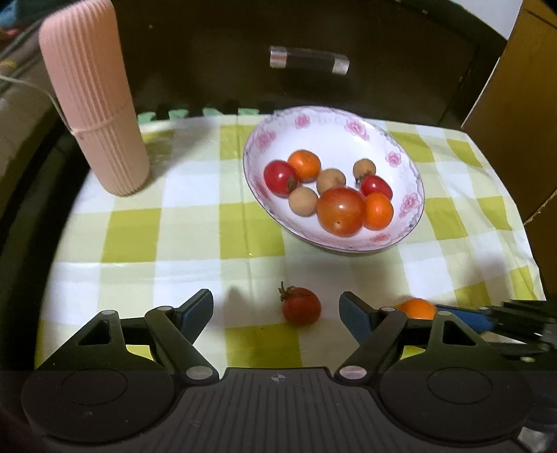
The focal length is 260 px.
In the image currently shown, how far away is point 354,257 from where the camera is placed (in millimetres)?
229

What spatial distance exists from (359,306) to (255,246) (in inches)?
5.00

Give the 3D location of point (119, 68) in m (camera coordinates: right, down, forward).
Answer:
(-0.118, -0.124, 0.137)

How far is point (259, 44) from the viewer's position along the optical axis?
0.772 ft

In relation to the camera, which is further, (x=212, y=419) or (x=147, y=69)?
(x=147, y=69)

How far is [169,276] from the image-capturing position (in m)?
0.200

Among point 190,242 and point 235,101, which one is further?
point 235,101

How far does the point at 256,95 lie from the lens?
29.7 cm

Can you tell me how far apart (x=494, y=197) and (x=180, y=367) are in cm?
42.0

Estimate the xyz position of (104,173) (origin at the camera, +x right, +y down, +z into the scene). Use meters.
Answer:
(-0.156, -0.056, 0.192)

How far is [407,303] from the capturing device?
7.15 inches

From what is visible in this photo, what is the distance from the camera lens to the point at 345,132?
286 mm

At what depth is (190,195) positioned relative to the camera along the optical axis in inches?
9.48

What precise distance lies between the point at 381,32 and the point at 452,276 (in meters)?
0.286

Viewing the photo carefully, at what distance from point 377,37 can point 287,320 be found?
319mm

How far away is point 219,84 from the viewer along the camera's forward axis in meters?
0.277

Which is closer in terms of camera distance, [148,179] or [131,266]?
[131,266]
